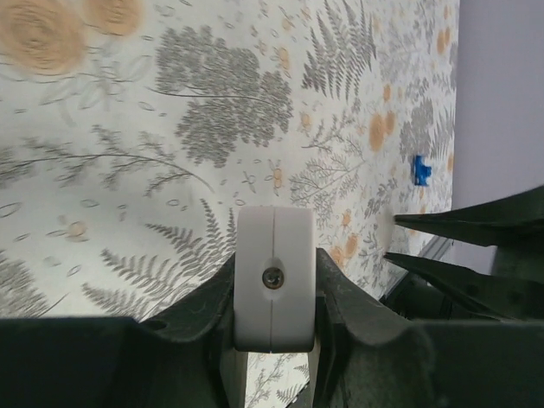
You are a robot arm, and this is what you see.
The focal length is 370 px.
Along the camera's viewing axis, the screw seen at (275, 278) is 9.7 centimetres out.
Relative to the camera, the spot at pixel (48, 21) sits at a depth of 17.2 centimetres.
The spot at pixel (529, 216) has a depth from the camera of 19.6 centimetres.
